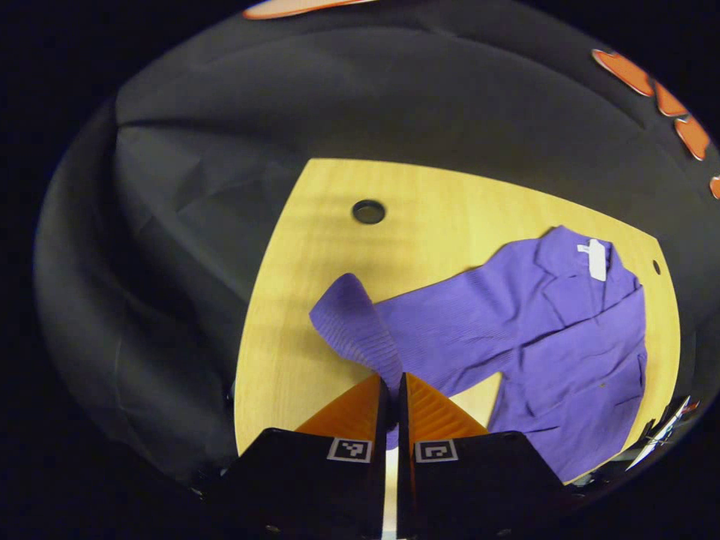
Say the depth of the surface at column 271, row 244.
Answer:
about 13.8 inches
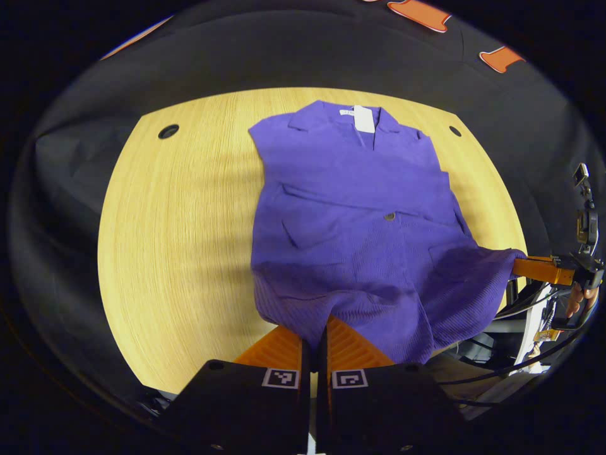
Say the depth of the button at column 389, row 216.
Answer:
about 12.7 inches
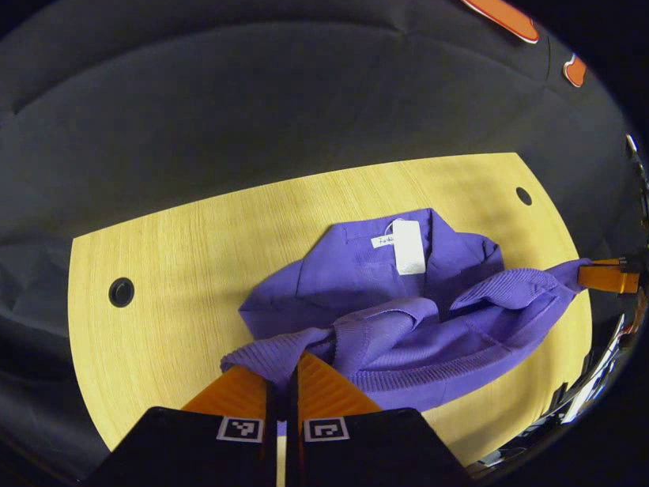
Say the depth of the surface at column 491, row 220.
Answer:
about 17.2 inches
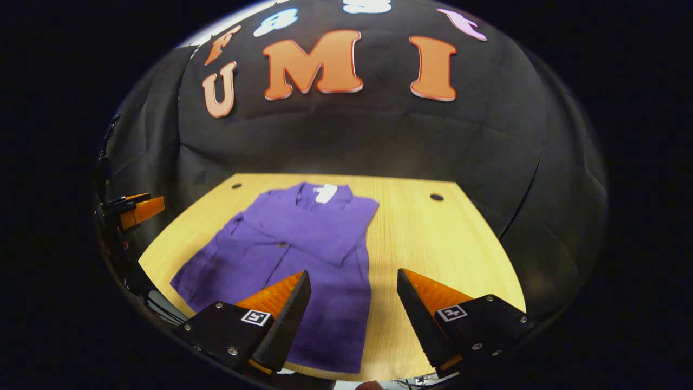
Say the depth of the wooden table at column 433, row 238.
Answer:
about 15.4 inches
